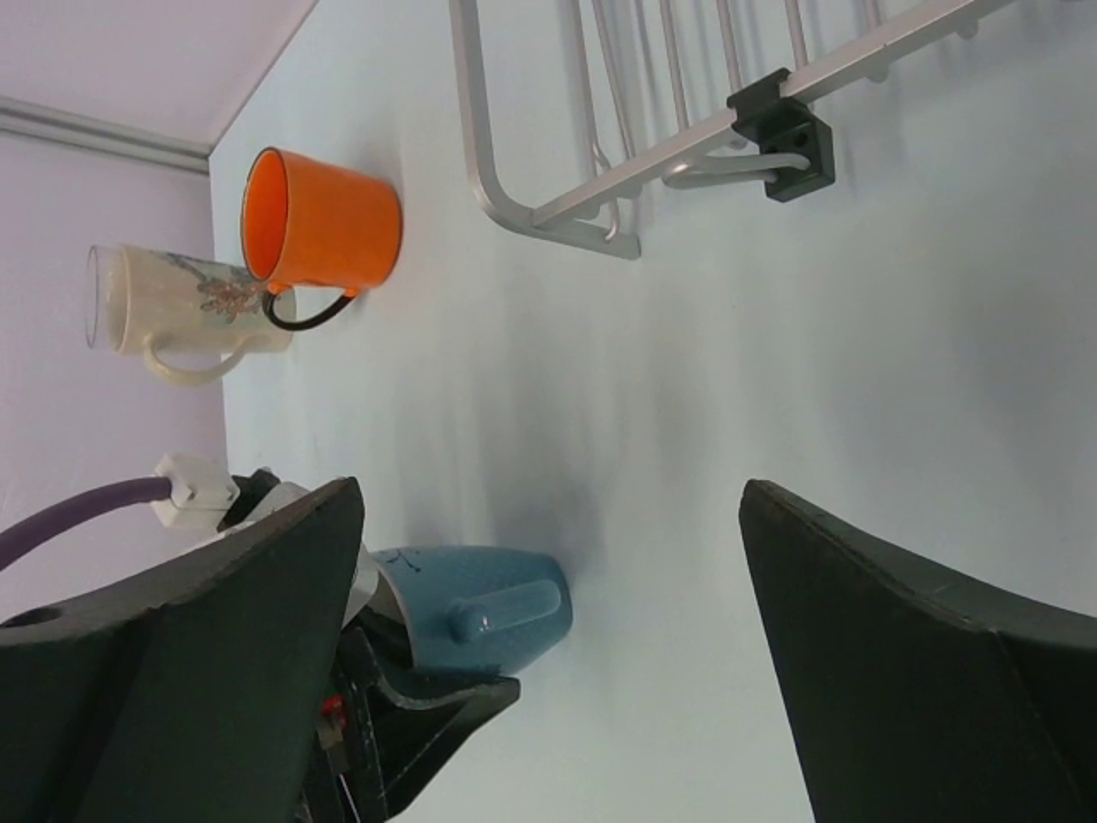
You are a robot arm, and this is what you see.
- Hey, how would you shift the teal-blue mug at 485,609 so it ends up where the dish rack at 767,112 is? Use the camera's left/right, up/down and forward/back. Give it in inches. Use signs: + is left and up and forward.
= (-3.7, 6.8, -3.4)
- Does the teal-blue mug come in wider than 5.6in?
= No
